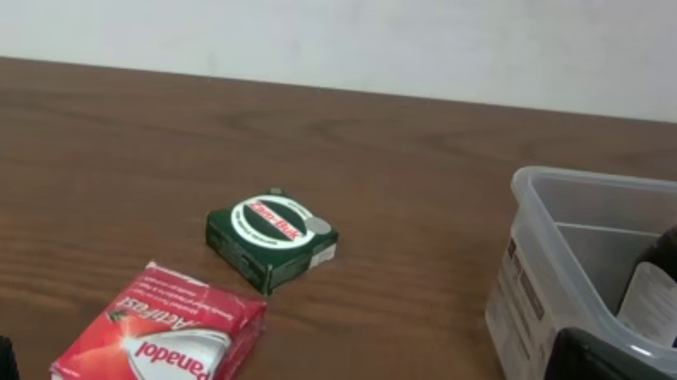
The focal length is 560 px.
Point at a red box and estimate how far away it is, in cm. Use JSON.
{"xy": [146, 370], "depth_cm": 24.6}
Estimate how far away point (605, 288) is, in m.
0.342
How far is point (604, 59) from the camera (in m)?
0.597
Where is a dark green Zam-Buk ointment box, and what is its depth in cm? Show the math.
Location: (271, 238)
Edge pixels: (236, 204), (306, 269)
Size in the image = sqrt((306 - 236)^2 + (269 - 204)^2) = 96 px
Actual size ≈ 6.3 cm
Depth = focal length * actual size / size in the image = 560 * 6.3 / 96 = 36.8 cm
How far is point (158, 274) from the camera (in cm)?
29.7
